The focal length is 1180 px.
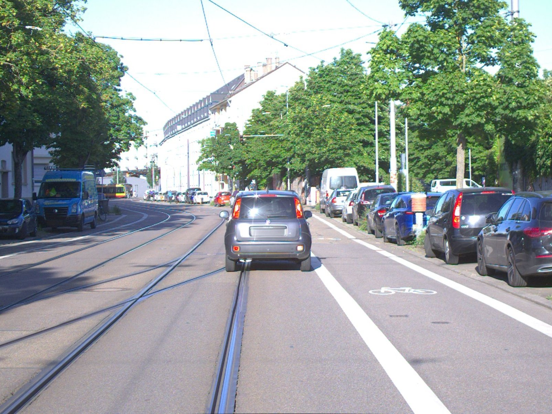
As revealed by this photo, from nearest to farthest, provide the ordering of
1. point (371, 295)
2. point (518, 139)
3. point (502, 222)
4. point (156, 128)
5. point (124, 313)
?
point (124, 313)
point (371, 295)
point (502, 222)
point (518, 139)
point (156, 128)

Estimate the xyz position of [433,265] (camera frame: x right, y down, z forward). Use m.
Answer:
(3.22, 1.19, 24.16)

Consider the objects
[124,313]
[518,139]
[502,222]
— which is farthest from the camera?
[518,139]

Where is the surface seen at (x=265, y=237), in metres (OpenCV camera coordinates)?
(-0.19, 0.54, 21.00)

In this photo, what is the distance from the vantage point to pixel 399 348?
449 inches

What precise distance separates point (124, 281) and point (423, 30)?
36.2ft

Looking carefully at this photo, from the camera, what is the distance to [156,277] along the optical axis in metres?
20.8

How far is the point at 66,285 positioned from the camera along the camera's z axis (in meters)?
19.3

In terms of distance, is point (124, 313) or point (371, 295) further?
point (371, 295)

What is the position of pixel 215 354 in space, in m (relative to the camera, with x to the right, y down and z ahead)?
(-0.56, 1.37, 11.09)

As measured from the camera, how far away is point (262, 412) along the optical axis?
8.19 metres

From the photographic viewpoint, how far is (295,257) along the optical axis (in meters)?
21.1

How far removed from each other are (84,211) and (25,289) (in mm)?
30162

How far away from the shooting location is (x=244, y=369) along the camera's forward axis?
10160 mm

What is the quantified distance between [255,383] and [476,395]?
5.72ft

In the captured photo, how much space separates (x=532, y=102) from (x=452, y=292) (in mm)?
11601

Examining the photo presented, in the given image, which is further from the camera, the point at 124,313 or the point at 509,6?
the point at 509,6

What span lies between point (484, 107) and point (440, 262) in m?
4.35

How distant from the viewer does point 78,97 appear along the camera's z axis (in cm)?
4526

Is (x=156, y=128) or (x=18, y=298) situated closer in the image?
(x=18, y=298)

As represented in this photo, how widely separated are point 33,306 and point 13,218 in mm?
26603

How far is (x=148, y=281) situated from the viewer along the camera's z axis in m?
20.0

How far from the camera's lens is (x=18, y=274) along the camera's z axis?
22489mm
